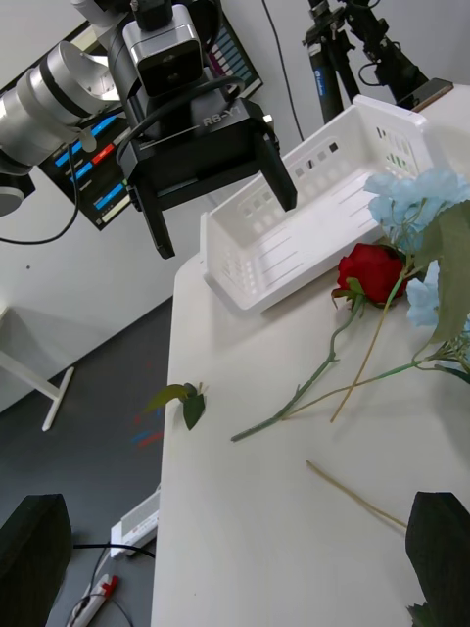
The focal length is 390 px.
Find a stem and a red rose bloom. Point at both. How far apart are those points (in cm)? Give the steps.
Stem: pixel (359, 299), depth ≈ 48.7 cm
Red rose bloom: pixel (377, 272), depth ≈ 45.5 cm
Offset in the image plane ≈ 3.2 cm
Depth offset = 48.7 - 45.5 = 3.2 cm
Straight-line distance = sqrt(offset in the image plane^2 + depth offset^2) = sqrt(3.2^2 + 3.2^2) = 4.5 cm
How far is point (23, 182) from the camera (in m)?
0.460
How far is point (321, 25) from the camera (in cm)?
89.7
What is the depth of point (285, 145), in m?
2.280
